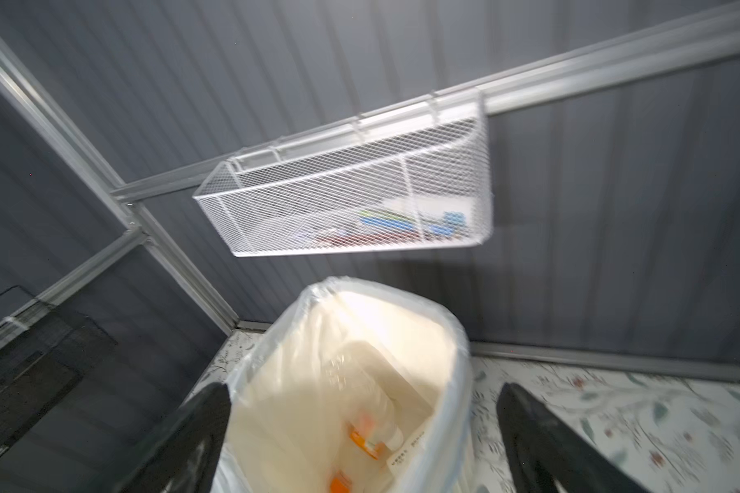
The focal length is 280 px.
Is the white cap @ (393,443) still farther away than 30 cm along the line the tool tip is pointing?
No

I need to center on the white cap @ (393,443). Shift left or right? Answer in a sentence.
To bring the tool in line with the white cap @ (393,443), nudge it right.

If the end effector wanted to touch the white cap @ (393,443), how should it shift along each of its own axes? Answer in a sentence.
The hand-frame displacement from the fingertips to the white cap @ (393,443) is 5.1 cm right, 39.2 cm down and 20.2 cm forward.

